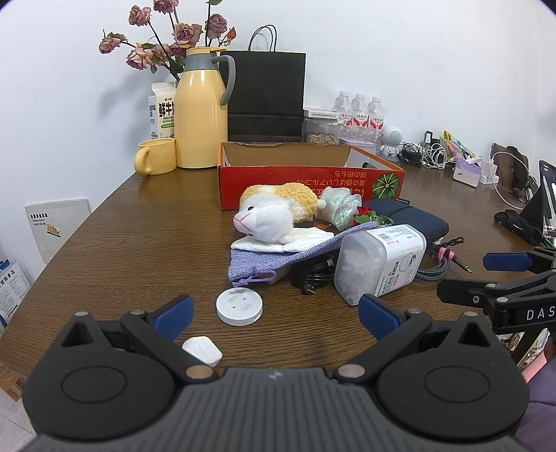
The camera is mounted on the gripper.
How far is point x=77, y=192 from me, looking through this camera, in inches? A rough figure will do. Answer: 32 in.
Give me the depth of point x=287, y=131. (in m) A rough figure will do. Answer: 0.73 m.
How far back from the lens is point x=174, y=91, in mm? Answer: 597 mm.
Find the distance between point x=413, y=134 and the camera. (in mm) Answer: 896 mm.
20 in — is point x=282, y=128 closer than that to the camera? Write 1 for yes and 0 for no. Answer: 0
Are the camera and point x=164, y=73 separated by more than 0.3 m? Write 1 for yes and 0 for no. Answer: 1
